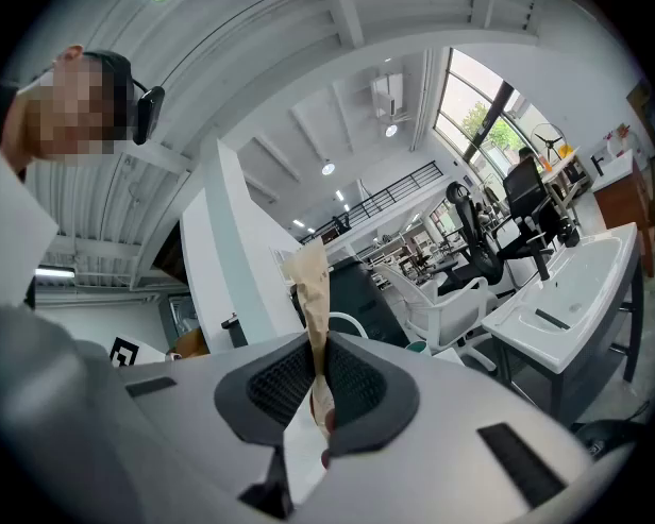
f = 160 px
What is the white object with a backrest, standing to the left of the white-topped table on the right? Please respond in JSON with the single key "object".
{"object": "chair"}
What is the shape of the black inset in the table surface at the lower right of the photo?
The black inset is roughly rectangular.
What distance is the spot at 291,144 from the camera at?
It's roughly 4.14 m from the lens.
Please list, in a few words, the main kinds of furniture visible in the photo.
Desks or tables and office chairs.
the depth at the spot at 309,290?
Approximately 0.10 m.
